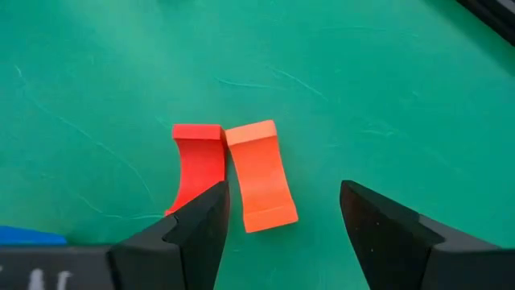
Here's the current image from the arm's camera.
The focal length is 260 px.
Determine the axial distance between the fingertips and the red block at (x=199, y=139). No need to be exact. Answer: 62 millimetres.
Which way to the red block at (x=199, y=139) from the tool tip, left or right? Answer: Left.
